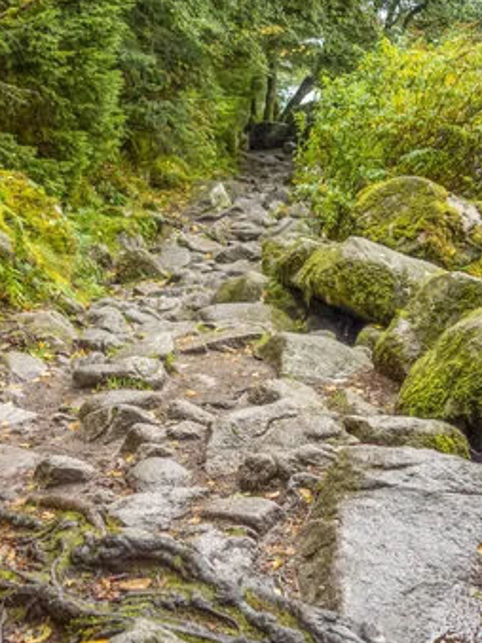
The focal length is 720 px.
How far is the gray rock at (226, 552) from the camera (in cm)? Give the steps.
Endpoints: (193, 545), (255, 545)
Actual span ~ 32.0 cm
Span in pixels = 255 - 193 = 62 px
Distance from the camera = focal length * actual span / span in pixels = 720 * 32.0 / 62 = 371.6 cm
